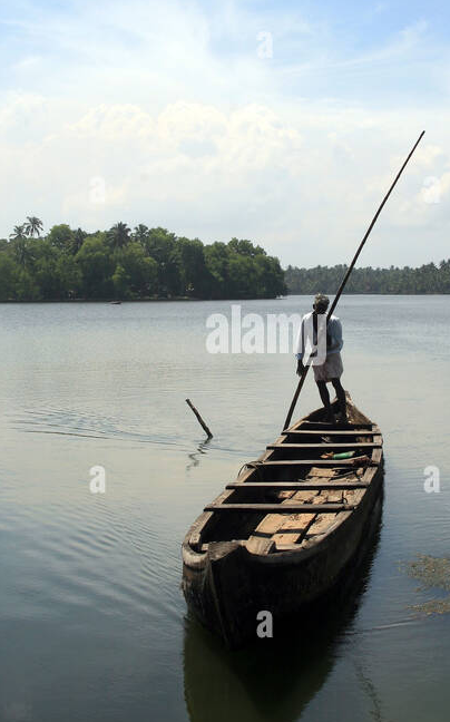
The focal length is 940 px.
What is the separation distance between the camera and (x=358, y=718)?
283 inches

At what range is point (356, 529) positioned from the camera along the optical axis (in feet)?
33.1

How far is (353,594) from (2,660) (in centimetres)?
377

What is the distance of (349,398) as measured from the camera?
54.1 ft

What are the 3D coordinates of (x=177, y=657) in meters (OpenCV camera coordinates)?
(-0.42, 2.67, 8.36)

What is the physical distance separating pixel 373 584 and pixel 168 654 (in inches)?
117

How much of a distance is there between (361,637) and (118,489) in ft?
23.3

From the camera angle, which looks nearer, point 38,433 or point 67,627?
point 67,627

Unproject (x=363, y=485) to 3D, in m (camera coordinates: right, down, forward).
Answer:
(1.68, 1.52, 11.24)

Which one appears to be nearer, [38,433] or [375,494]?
[375,494]

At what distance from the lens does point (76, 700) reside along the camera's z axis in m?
7.49

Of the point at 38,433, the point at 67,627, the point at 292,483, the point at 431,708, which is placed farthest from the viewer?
the point at 38,433

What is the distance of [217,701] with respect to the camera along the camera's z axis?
24.7ft

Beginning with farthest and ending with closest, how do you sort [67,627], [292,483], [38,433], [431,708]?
[38,433]
[292,483]
[67,627]
[431,708]

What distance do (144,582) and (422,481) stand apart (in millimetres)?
6852

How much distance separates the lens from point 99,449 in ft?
62.3

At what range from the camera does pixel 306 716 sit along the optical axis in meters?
7.28

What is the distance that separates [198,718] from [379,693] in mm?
1496

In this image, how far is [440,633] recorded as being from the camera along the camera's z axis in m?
8.80

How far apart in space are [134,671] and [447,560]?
15.3ft

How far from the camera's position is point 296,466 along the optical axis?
12611 mm

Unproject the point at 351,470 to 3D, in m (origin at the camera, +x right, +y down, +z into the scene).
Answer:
(1.75, 1.54, 12.89)
